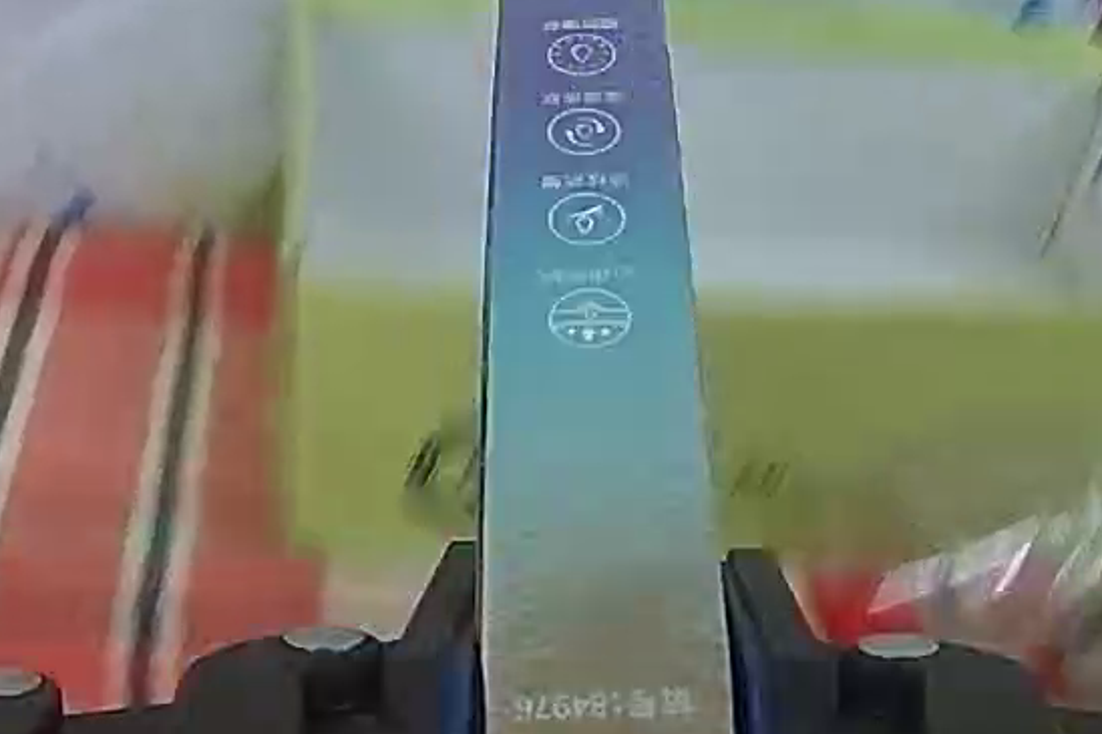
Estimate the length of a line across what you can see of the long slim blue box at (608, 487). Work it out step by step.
Physical span ≈ 2.0 cm
Endpoints: (479, 487), (712, 487)
Span in pixels = 712 − 479 = 233 px
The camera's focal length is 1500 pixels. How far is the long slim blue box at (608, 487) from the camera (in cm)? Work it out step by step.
Distance = focal length × physical span ÷ span in pixels = 1500 × 2.0 ÷ 233 = 12.9 cm
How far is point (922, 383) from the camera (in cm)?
34.8
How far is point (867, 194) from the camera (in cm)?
50.2
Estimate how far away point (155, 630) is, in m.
0.328
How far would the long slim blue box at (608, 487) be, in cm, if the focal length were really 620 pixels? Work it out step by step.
Distance = focal length × physical span ÷ span in pixels = 620 × 2.0 ÷ 233 = 5.3 cm
